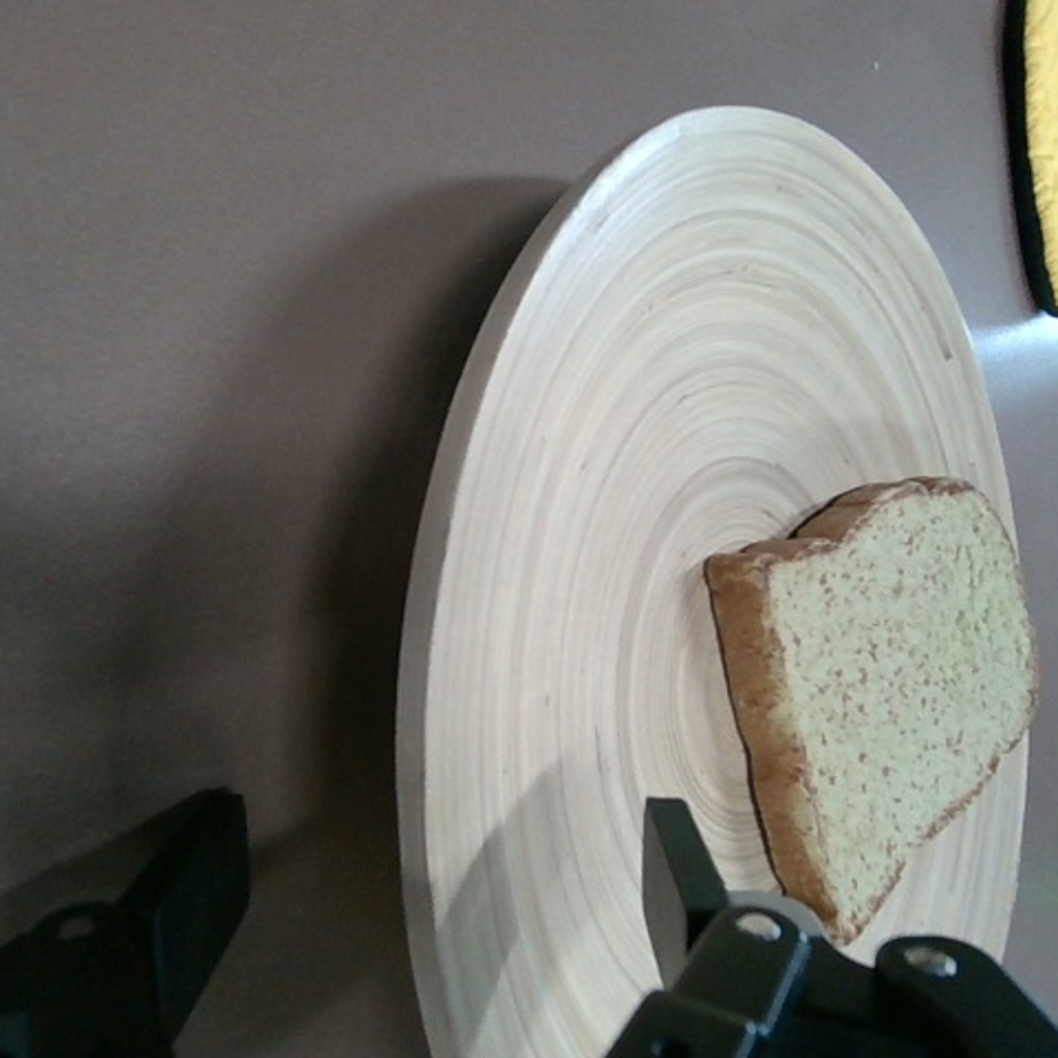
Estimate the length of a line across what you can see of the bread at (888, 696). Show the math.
Physical size ~ 11.4 cm
Edge pixels: (843, 495), (921, 843)
Size in the image = sqrt((921 - 843)**2 + (843 - 495)**2) = 357 px
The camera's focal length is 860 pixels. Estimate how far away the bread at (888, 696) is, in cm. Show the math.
Distance = focal length * physical size / size in the image = 860 * 11.4 / 357 = 27.5 cm
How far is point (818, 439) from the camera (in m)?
0.276
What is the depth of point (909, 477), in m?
0.303
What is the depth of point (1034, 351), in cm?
53.5
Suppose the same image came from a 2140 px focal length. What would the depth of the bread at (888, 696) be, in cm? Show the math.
Distance = focal length * physical size / size in the image = 2140 * 11.4 / 357 = 68.3 cm
